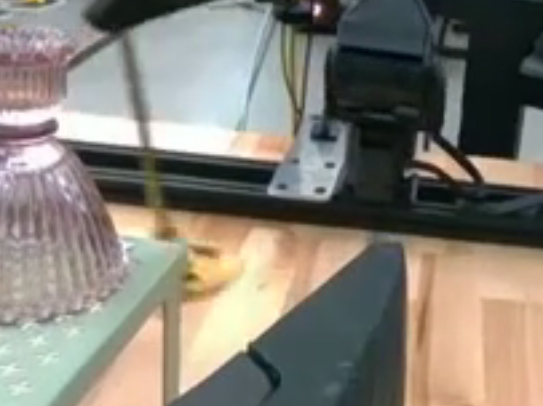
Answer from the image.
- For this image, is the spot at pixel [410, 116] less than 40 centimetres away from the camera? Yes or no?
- no
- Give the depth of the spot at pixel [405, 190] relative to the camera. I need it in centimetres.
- 68.5 centimetres from the camera.
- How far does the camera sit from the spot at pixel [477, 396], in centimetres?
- Around 49.5 centimetres.
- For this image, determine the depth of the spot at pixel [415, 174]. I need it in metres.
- It's about 0.694 metres away.
